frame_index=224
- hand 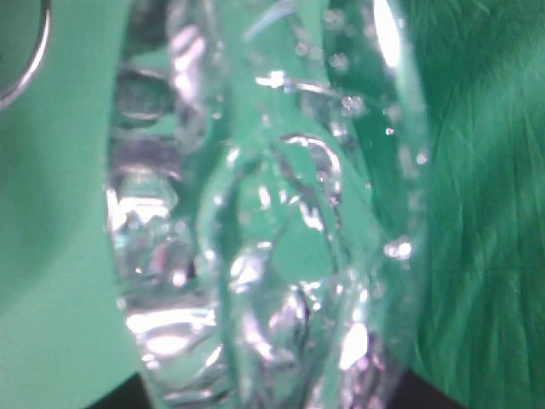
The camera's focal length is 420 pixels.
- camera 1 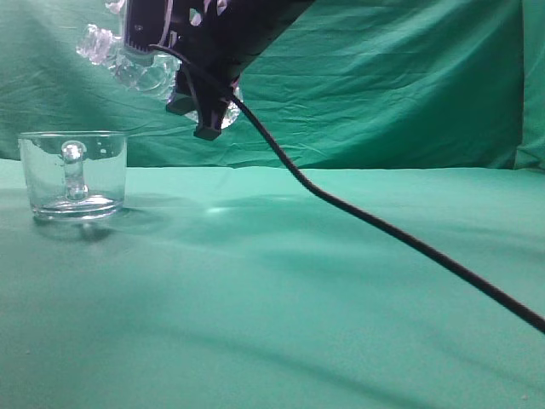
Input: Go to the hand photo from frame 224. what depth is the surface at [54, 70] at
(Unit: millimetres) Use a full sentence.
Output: The surface at [54, 70] sits 194mm from the camera.
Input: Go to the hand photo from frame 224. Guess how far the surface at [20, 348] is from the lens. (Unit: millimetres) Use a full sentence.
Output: The camera sees the surface at [20, 348] at a depth of 163mm.
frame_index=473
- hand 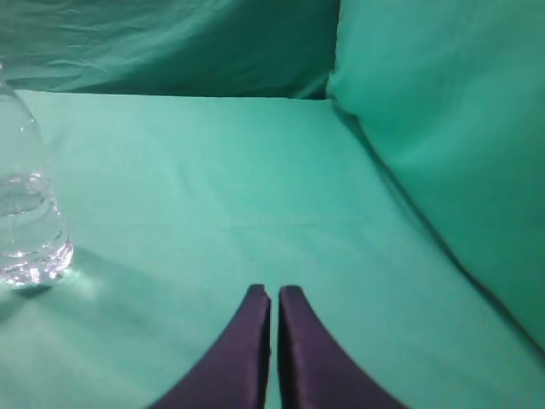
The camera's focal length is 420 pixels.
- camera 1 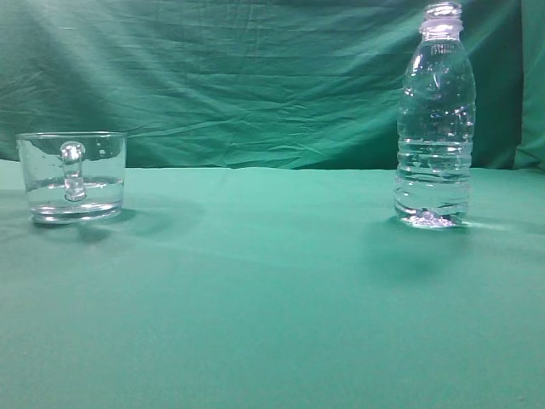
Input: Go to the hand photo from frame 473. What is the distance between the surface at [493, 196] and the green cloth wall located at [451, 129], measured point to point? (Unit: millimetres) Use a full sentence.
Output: As the crow flies, the surface at [493, 196] to the green cloth wall located at [451, 129] is 75mm.
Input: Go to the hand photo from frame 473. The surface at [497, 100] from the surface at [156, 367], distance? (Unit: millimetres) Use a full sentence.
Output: Measured point to point, the surface at [497, 100] and the surface at [156, 367] are 303mm apart.
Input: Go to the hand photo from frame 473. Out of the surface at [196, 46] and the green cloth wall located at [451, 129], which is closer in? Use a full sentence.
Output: Of the green cloth wall located at [451, 129] and the surface at [196, 46], the one nearer the lens is the green cloth wall located at [451, 129].
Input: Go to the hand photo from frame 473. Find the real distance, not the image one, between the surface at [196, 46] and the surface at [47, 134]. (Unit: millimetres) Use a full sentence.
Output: The straight-line distance between the surface at [196, 46] and the surface at [47, 134] is 252mm.
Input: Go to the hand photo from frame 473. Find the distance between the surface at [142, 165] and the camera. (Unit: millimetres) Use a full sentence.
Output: From the lens, the surface at [142, 165] is about 475mm away.
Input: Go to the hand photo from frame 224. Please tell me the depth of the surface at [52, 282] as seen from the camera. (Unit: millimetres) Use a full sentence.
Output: From where the picture was taken, the surface at [52, 282] is about 177mm away.
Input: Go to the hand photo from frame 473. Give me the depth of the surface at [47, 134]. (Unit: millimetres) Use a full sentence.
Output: Seen from the camera, the surface at [47, 134] lies at a depth of 531mm.
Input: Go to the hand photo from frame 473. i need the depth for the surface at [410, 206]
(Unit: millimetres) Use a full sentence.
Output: The camera's distance to the surface at [410, 206] comes out to 429mm.
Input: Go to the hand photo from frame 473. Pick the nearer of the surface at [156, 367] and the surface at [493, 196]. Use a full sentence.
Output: For the surface at [156, 367] versus the surface at [493, 196], closer to the camera is the surface at [156, 367].
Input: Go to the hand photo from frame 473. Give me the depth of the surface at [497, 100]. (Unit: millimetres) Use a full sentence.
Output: The scene depth at the surface at [497, 100] is 314mm.
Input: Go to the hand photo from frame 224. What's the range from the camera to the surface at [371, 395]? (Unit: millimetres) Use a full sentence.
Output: The surface at [371, 395] lies at roughly 68mm from the camera.
